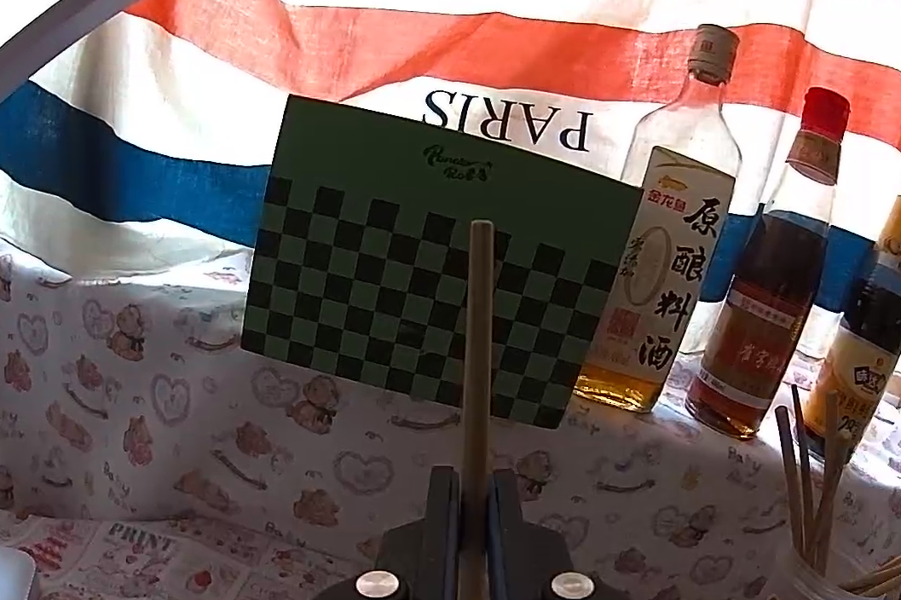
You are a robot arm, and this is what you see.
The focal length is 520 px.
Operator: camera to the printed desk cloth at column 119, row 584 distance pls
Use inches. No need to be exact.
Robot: 10 in
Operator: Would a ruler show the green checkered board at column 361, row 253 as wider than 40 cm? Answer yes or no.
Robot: no
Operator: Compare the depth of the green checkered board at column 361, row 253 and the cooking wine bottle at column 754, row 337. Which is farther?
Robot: the cooking wine bottle
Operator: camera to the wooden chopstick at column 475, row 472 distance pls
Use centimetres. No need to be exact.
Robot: 11 cm
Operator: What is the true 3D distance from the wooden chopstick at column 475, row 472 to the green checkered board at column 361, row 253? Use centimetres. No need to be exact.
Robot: 15 cm
